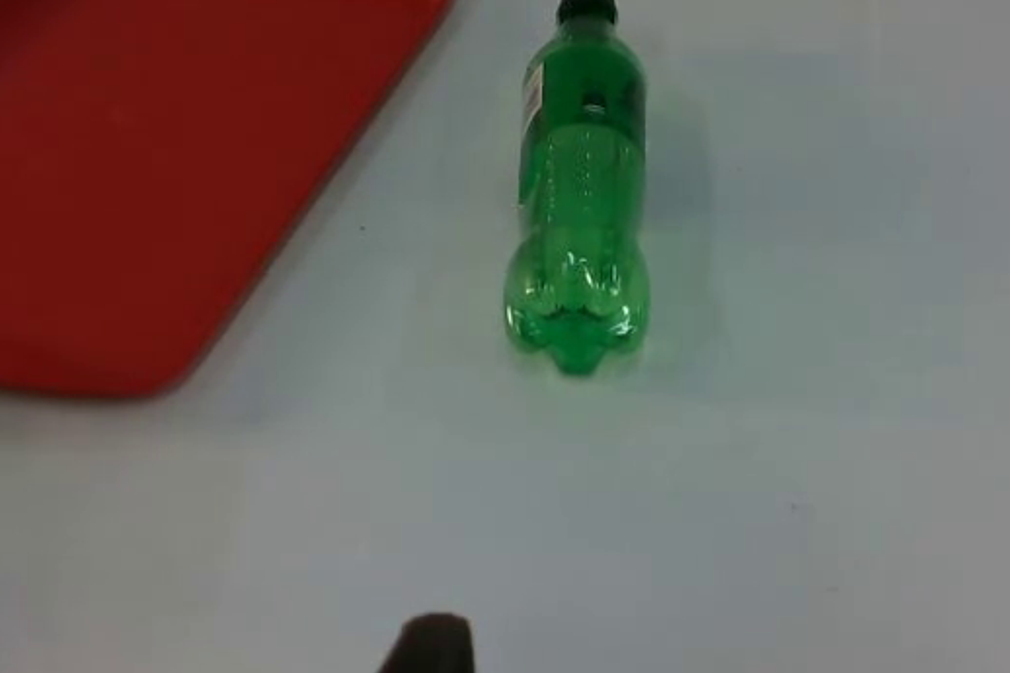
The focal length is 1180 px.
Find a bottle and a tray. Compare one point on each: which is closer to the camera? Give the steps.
Bottle: pixel (576, 281), depth ≈ 47.4 cm
Tray: pixel (133, 112), depth ≈ 63.2 cm
Depths: 47.4 < 63.2
Closer: bottle
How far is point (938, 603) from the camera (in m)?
0.43
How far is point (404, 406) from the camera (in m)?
0.50
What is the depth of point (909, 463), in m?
0.47
